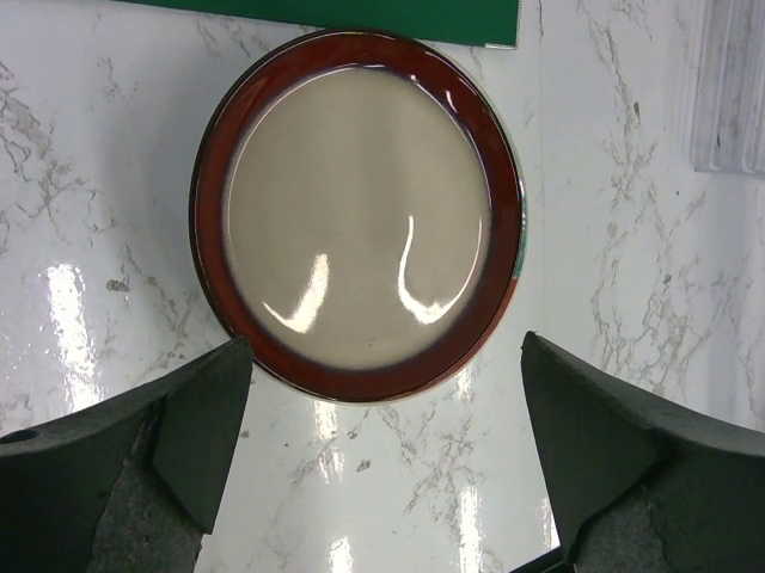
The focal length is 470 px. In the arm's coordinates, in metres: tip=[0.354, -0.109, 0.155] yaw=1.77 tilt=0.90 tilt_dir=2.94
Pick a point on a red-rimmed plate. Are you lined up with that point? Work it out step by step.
Red-rimmed plate: at (360, 217)
Going straight down, the gripper lands at: (291, 309)
Offset right in the image ≈ 0.041 m
Offset up in the image ≈ 0.051 m
Image right, in the arm's axes = (cos(yaw), sin(yaw)) = (cos(1.77), sin(1.77)) = (-0.198, 0.980)
Image up, in the arm's axes = (-sin(yaw), cos(yaw)) = (-0.980, -0.198)
Move = offset right · image right + offset up · image up = 0.041 · (-0.198, 0.980) + 0.051 · (-0.980, -0.198) = (-0.058, 0.030) m
Target = tip + move = (0.354, -0.109) + (-0.058, 0.030) = (0.296, -0.079) m
Distance to move = √((-0.058)² + 0.030²) = 0.065 m
Lined up (within 0.02 m)? 0.065 ≥ 0.02, so no
